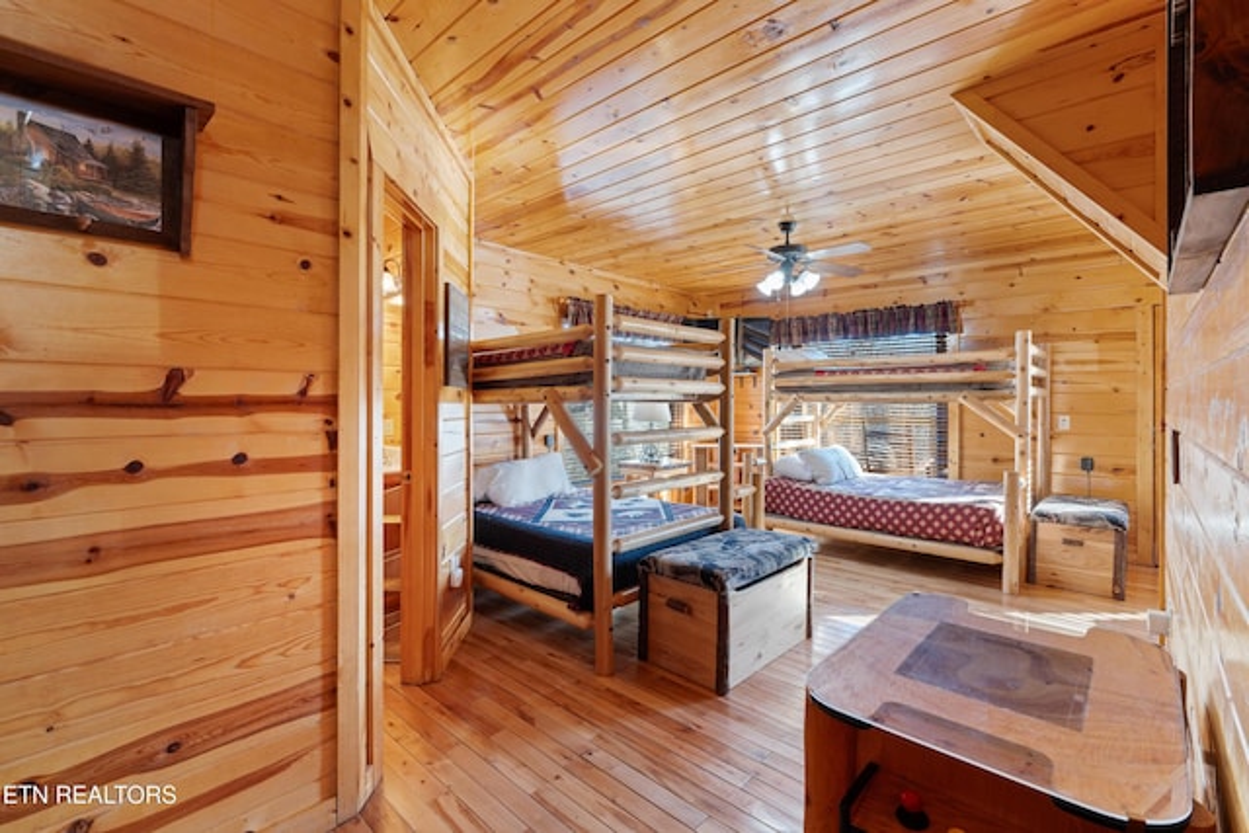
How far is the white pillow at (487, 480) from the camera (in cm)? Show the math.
Opposite edges: (489, 464), (476, 502)
Real span ~ 29.1 cm
Apparent span = sqrt((489 - 476)**2 + (502 - 464)**2) = 40 px
Focal length ~ 550 px
Depth = focal length * real span / apparent span = 550 * 29.1 / 40 = 400.1 cm
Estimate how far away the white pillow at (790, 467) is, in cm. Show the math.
Opposite edges: (772, 468), (812, 473)
Real span ~ 35.9 cm
Apparent span = sqrt((812 - 772)**2 + (473 - 468)**2) = 40 px
Depth = focal length * real span / apparent span = 550 * 35.9 / 40 = 493.6 cm
